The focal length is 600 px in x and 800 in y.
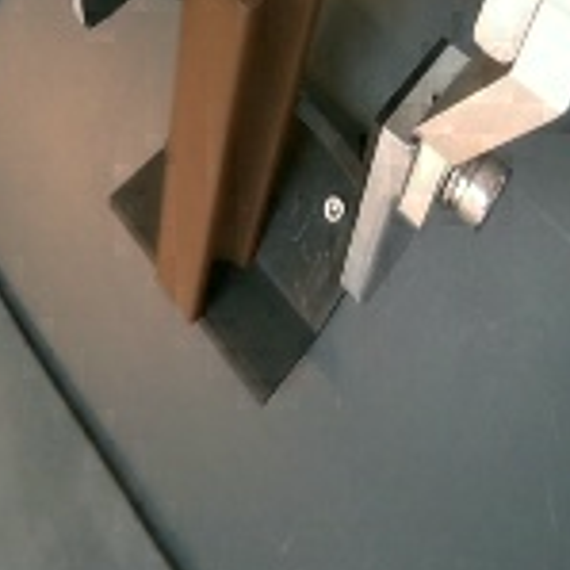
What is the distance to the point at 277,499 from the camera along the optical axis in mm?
343

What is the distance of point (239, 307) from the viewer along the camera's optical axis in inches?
12.26

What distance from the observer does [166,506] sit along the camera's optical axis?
14.73 inches

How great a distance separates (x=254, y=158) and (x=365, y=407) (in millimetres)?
113

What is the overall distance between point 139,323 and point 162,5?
145mm

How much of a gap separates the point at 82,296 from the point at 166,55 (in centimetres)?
13.3

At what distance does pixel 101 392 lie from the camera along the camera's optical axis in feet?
1.263

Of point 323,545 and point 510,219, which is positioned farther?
point 323,545

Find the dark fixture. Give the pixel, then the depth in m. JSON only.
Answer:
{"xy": [285, 285], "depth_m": 0.319}

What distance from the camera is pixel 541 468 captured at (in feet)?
0.948

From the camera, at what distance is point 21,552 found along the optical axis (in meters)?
0.355

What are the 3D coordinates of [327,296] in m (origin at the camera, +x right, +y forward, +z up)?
(0.020, 0.310, -0.004)

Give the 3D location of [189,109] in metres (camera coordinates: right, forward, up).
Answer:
(-0.036, 0.217, 0.049)

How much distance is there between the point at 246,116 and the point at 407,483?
158 millimetres

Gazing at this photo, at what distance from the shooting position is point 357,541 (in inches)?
12.87

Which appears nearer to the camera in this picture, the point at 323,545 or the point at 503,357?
the point at 503,357

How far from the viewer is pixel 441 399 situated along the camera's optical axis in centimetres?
30.2

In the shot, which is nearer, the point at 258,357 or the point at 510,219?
the point at 510,219
